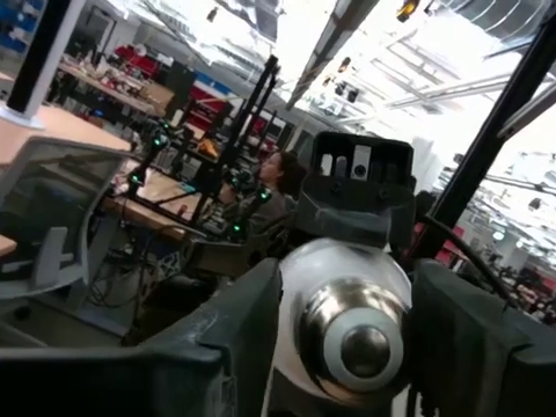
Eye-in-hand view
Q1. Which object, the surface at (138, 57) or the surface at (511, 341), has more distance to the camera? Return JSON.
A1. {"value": "surface at (138, 57)"}

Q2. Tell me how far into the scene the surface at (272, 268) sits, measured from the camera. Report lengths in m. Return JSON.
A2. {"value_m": 0.10}

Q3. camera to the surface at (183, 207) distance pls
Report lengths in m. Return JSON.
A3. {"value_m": 2.40}

